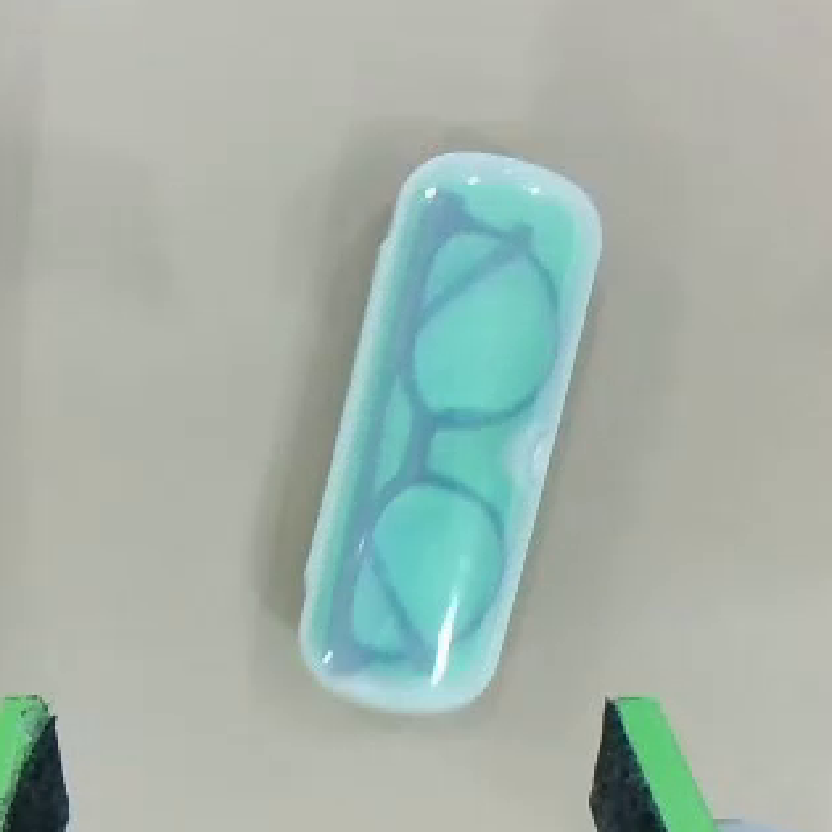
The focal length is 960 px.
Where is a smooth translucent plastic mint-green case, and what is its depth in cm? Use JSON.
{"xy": [492, 246], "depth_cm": 26.6}
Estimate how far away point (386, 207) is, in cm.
28.5
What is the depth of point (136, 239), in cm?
27.9
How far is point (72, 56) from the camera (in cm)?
26.8
